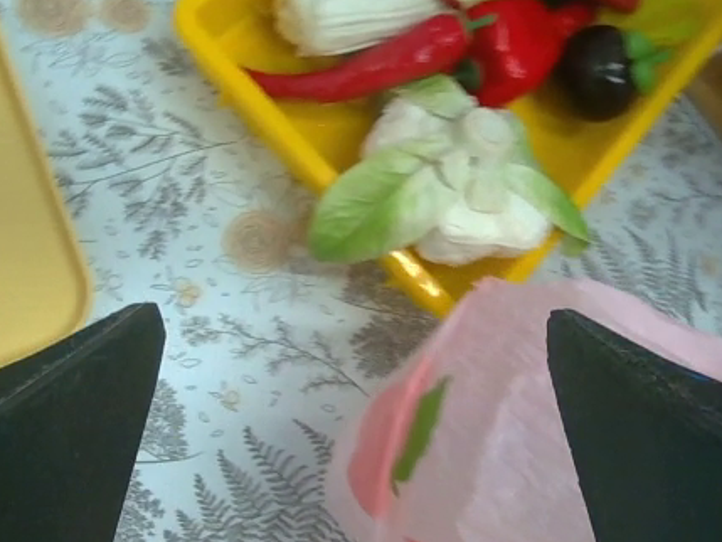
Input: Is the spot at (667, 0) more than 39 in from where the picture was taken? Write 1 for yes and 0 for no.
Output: 0
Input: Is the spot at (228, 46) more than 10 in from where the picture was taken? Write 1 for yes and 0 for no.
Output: 1
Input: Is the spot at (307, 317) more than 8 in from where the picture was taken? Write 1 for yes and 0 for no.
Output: 1
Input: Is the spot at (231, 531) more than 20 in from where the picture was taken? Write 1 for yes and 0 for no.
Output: 0
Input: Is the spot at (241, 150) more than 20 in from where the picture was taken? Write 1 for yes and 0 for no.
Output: 0
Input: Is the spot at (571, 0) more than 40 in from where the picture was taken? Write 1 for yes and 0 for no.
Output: 0
